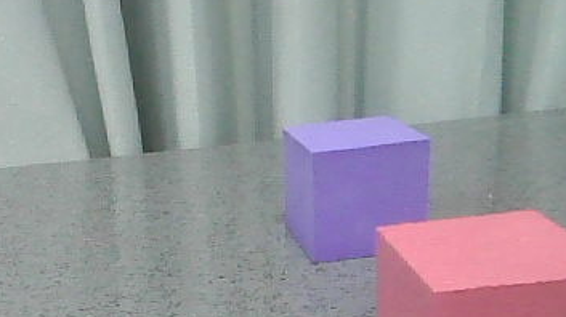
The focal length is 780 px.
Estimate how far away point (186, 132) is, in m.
0.662
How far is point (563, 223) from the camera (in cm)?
42.9
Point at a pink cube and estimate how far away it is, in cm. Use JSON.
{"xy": [504, 311], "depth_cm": 23.4}
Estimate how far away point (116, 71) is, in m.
0.630
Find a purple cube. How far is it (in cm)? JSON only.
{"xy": [358, 170], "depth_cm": 38.9}
